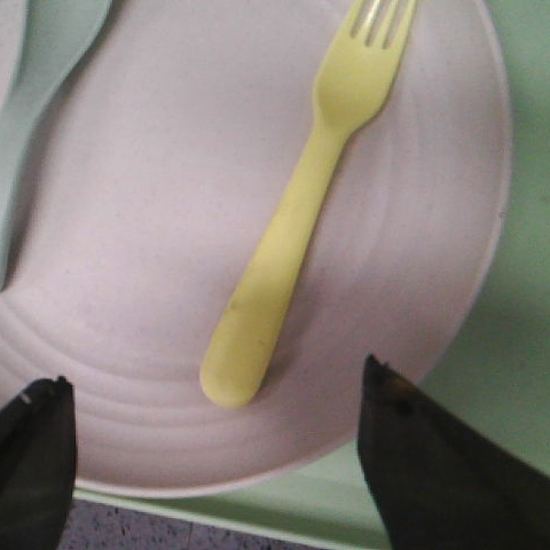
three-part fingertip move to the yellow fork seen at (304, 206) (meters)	0.033 to the right, 0.018 up and 0.099 forward
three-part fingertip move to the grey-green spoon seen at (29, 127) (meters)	0.070 to the left, 0.043 up and 0.121 forward
